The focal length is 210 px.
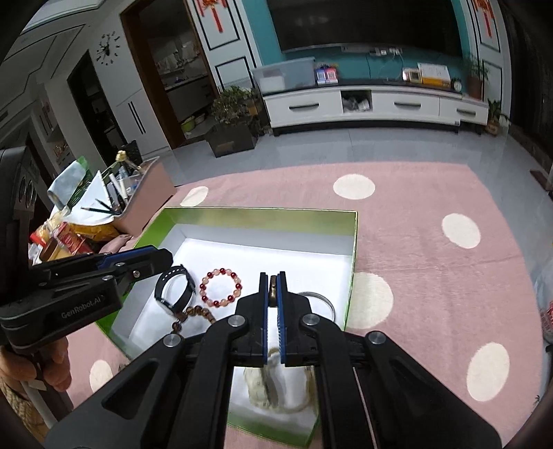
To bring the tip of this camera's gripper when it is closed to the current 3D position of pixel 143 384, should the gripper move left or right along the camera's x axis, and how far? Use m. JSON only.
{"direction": "left", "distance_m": 0.046}

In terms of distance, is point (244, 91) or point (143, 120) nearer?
point (244, 91)

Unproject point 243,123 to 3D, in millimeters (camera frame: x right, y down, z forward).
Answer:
(-234, -776, 1507)

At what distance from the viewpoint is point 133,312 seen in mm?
239

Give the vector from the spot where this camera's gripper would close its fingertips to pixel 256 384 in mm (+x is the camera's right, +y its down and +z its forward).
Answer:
(-14, 89, 2)

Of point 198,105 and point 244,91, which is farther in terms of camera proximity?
point 198,105

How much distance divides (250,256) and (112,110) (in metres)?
3.267

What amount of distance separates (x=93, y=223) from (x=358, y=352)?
493 millimetres

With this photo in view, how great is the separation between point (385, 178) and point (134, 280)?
0.382 metres

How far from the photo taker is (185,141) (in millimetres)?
2506

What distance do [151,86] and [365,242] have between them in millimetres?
2768

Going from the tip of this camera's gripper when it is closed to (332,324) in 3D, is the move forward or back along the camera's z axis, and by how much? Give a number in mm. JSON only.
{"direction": "back", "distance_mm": 54}

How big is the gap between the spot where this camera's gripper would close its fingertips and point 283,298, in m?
0.033

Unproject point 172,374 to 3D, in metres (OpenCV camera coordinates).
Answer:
(-0.033, 0.049, 0.051)

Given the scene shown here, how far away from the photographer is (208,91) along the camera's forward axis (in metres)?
3.070

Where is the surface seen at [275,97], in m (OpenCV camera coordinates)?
(0.015, -0.976, 1.440)

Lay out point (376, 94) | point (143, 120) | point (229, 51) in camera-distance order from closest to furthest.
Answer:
1. point (376, 94)
2. point (229, 51)
3. point (143, 120)

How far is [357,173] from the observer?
1.179 feet

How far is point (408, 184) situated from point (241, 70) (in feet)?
6.239

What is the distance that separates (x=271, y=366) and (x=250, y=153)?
1.604m

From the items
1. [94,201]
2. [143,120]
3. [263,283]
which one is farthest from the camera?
[143,120]

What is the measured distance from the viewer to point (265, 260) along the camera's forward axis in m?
0.273

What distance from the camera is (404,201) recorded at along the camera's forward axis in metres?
0.285

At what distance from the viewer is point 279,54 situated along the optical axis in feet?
4.624

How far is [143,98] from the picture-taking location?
1881 mm

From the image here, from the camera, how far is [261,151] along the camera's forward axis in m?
1.594
